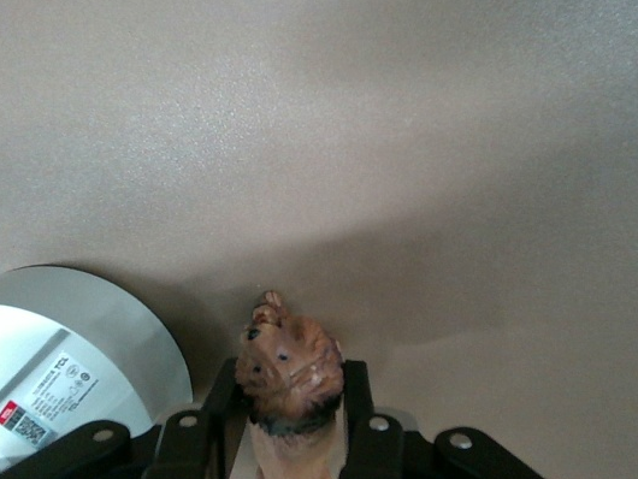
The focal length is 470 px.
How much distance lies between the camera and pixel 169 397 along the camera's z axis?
0.630 feet

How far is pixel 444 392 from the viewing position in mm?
202

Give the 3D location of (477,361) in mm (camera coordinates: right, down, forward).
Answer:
(66, 51, 195)

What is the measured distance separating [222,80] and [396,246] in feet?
0.298

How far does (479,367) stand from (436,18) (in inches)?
5.44

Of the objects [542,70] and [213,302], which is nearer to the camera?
[542,70]

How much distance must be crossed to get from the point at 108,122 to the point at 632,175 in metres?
0.196

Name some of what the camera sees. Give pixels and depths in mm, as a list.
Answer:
- lion statue (290, 400): 140 mm

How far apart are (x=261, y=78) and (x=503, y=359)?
148 mm

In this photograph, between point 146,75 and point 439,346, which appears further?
point 439,346

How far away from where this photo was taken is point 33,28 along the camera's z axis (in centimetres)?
17.1

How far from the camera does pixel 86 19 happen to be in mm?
168

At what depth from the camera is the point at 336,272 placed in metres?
0.190

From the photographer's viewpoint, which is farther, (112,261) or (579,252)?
(112,261)

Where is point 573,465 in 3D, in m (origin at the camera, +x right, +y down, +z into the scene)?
(0.113, 0.100, 0.206)

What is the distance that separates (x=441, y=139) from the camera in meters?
0.169

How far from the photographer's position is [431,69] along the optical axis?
16.1 centimetres

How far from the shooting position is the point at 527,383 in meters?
0.196
